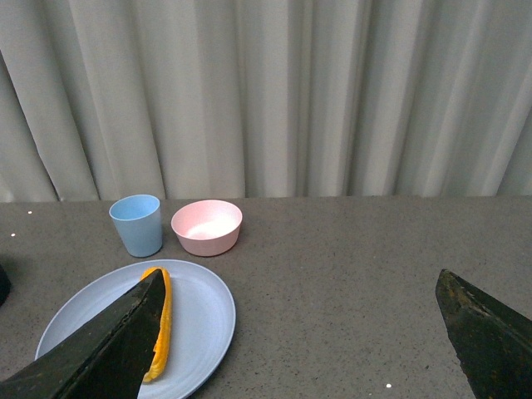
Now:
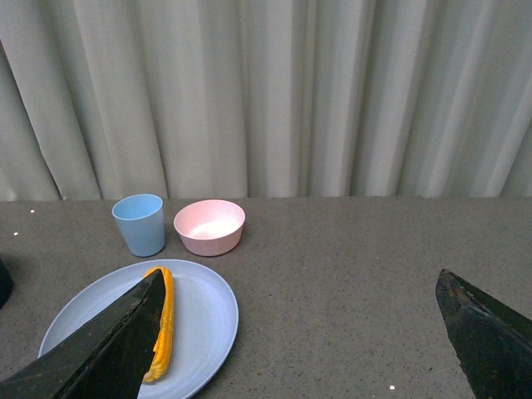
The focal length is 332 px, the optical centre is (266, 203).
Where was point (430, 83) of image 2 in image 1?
[426, 83]
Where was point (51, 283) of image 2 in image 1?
[48, 283]
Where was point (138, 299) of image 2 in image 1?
on the gripper
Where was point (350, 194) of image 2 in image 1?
[347, 193]
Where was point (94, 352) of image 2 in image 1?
on the gripper
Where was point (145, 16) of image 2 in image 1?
[142, 17]
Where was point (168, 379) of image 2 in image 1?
[165, 378]
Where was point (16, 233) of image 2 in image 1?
[13, 235]
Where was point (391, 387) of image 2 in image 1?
[388, 386]
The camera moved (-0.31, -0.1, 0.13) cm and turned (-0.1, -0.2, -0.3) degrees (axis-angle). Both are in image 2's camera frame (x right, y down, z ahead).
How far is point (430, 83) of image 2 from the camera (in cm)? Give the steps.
Same point in image 1: (426, 83)
Lens distortion: small
With the camera's turn undone = (426, 83) rotated by (0.1, 0.2, 0.3) degrees = (428, 83)
Parallax in x = 428 - 430 = -2 px, too small to triangulate
Depth by eye ≈ 62.3 cm
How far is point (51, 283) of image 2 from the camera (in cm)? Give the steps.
Same point in image 1: (48, 283)
Lens distortion: small
With the camera's turn undone = (48, 283) rotated by (0.1, 0.2, 0.3) degrees = (49, 281)
Parallax in x = 49 - 51 = -2 px, too small to triangulate
Depth by eye ≈ 49.1 cm
